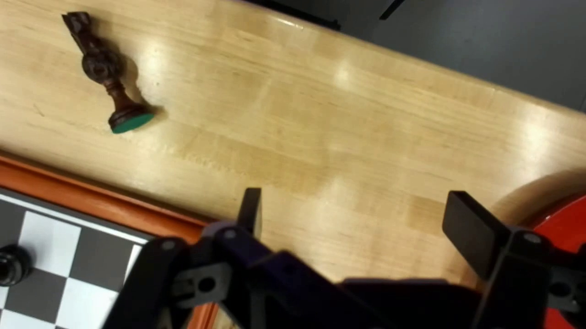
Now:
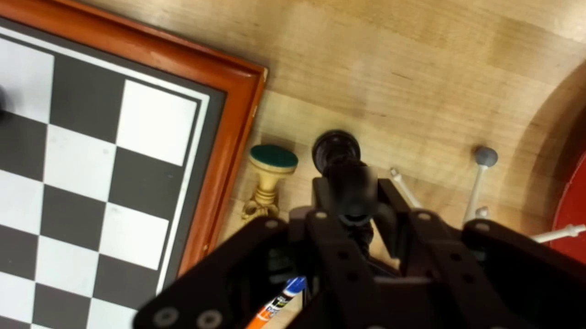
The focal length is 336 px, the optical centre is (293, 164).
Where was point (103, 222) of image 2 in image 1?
out of view
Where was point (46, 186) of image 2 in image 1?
[56, 327]
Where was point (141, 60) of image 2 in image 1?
[147, 230]
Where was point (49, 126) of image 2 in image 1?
[68, 279]
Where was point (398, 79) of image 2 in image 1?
[342, 237]
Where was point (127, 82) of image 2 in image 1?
[134, 246]
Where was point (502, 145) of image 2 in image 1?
hidden
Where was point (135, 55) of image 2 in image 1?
[142, 226]
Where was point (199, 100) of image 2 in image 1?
hidden
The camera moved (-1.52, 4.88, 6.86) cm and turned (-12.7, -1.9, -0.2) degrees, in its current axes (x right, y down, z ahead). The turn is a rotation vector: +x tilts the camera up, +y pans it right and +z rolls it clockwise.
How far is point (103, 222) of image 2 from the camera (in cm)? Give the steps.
Same point in image 1: out of view, so can't triangulate
Estimated depth ≈ 21.4 cm
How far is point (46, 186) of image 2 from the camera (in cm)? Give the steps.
Same point in image 1: (56, 327)
Lens distortion: small
Corrected for the turn = (56, 327) rotated by (12.7, 1.9, 0.2) degrees = (89, 240)
Parallax in y = 240 - 186 = 54 px
Pixels from centre = 240 - 164 = 76 px
Depth = (focal length · move down - pixels from centre · move ahead) / parallax = (336 · 4.88 - 76 · 6.86) / 54 = (1639.68 - 521.36) / 54 = 1118.32 / 54 = 20.7 cm
